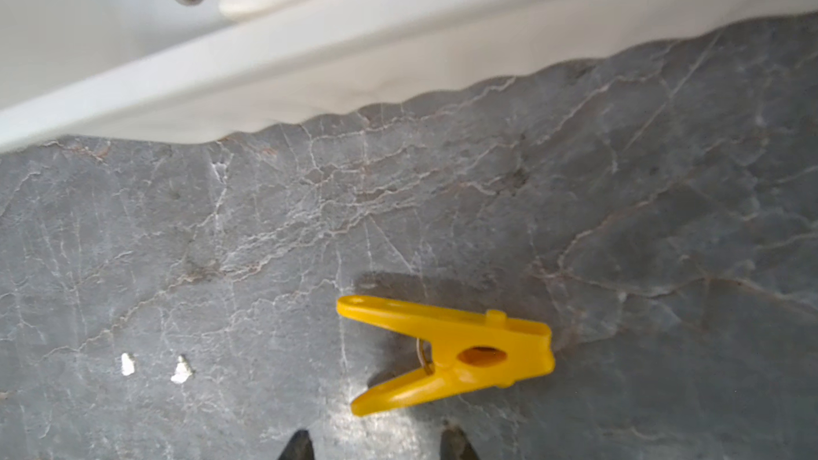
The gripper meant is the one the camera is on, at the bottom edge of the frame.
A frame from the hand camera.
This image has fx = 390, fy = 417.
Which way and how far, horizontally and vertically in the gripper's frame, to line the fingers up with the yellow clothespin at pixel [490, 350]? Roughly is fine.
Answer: Move the gripper 3 centimetres right and 2 centimetres up.
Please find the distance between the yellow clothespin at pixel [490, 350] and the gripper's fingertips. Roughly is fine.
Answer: It measures 4 centimetres.
